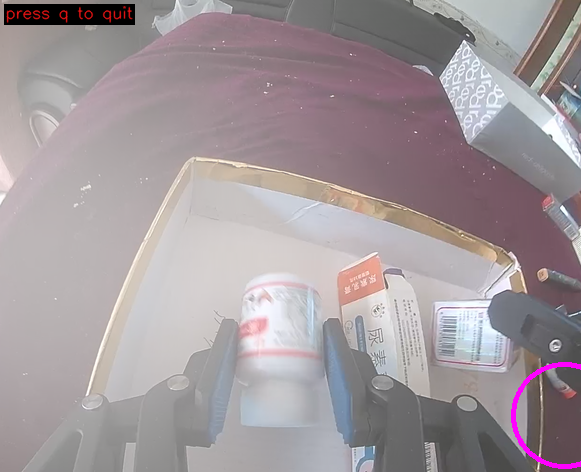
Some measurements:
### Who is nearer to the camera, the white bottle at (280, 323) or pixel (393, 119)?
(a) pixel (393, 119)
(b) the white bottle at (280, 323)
b

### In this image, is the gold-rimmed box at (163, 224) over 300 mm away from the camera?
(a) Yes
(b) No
b

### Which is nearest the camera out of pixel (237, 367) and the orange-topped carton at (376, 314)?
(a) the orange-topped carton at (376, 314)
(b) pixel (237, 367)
b

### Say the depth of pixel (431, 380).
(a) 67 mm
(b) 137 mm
b

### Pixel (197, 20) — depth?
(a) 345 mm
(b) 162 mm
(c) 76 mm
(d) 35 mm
a

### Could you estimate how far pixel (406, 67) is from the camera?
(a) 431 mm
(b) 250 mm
a

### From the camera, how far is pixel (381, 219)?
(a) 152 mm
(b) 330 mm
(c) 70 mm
a

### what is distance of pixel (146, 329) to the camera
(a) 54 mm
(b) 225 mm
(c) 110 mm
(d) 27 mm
c

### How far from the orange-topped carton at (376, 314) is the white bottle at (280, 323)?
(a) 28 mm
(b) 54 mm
b

